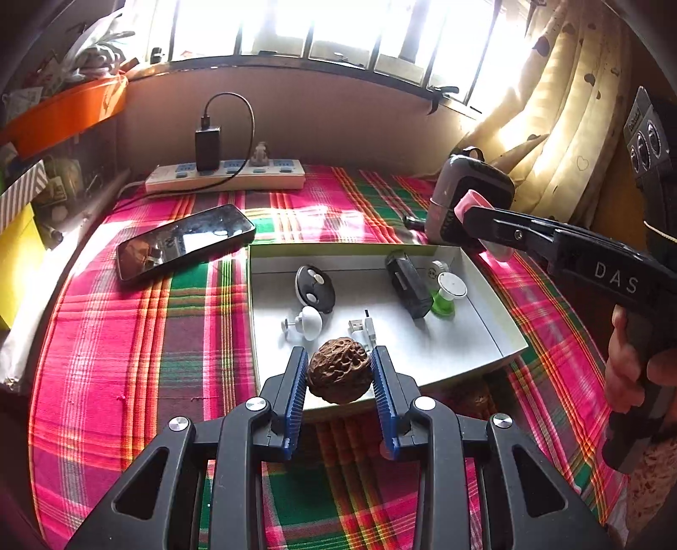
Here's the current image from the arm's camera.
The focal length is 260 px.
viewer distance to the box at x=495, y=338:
24.1cm.
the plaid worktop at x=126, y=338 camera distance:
16.2cm.
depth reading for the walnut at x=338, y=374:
10.3cm.
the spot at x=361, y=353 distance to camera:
11.2cm.
